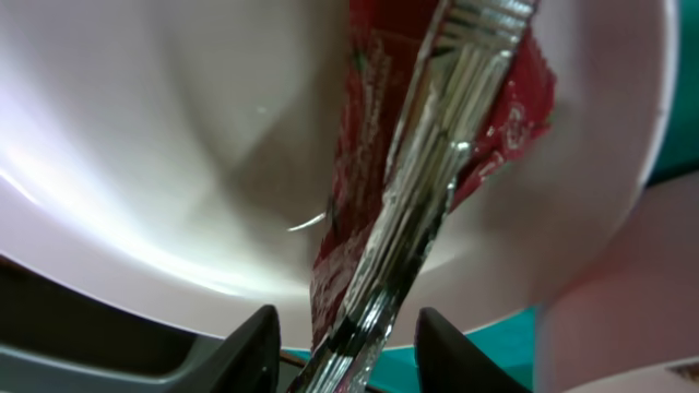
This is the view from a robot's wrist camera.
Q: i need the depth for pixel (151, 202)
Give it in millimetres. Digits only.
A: 131
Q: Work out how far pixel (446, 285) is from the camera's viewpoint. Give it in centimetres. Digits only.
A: 12.8
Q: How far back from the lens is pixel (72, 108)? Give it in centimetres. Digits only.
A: 10.4
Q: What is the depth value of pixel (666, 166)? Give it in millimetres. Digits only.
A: 91
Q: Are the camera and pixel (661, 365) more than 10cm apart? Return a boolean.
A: False
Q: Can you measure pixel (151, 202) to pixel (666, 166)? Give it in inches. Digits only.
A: 6.3
